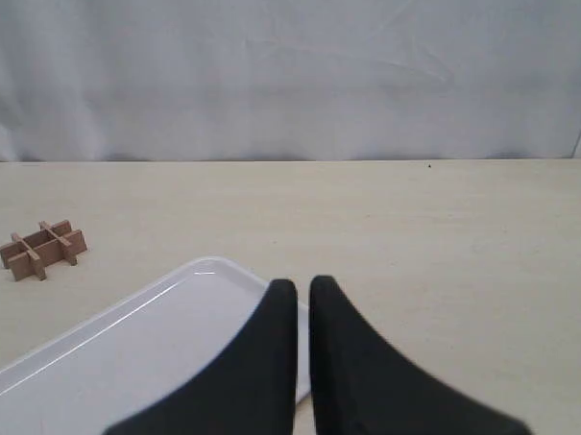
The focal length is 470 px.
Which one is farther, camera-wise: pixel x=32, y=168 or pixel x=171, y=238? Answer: Pixel x=32, y=168 is the farther one.
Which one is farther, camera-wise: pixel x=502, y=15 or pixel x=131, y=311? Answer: Pixel x=502, y=15 is the farther one.
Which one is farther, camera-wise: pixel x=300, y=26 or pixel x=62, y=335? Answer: Pixel x=300, y=26 is the farther one.
